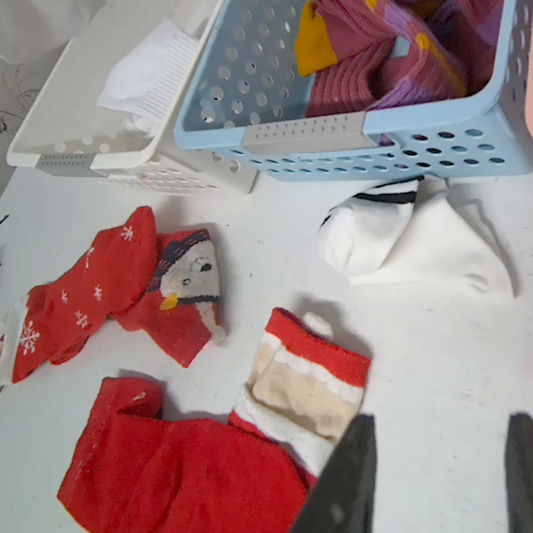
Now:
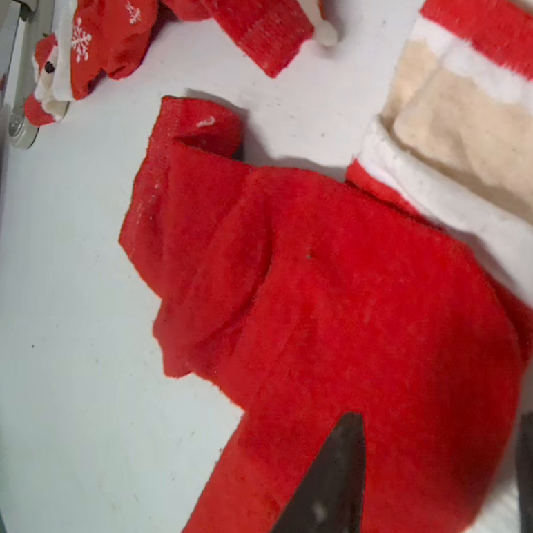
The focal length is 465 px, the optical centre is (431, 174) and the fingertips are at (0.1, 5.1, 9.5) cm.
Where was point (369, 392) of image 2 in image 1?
out of view
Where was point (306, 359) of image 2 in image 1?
out of view
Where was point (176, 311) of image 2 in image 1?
out of view
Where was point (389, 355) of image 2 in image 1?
[248, 521]
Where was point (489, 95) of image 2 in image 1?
[295, 370]
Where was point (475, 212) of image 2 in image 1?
[289, 431]
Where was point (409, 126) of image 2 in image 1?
[259, 389]
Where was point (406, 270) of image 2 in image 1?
[257, 470]
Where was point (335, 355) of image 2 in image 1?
[219, 529]
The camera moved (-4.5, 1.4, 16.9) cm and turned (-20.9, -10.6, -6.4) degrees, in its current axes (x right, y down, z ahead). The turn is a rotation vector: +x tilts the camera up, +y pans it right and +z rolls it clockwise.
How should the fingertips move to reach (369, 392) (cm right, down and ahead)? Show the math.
Match in image 1: out of view, so can't triangulate
Estimated depth ~ 12.5 cm
Right of the camera ~ -1.7 cm
Down from the camera ~ 5.5 cm
Offset = (right, down, depth) - fingertips = (-1.7, 5.5, 12.5) - (0.1, 5.1, 9.5) = (-1.8, 0.4, 3.0) cm
Between the fingers? no
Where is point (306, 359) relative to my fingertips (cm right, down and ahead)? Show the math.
Match in image 1: out of view, so can't triangulate
Estimated depth ~ 13.9 cm
Right of the camera ~ -3.8 cm
Down from the camera ~ 5.2 cm
Offset = (right, down, depth) - fingertips = (-3.8, 5.2, 13.9) - (0.1, 5.1, 9.5) = (-3.9, 0.1, 4.4) cm
Between the fingers? no
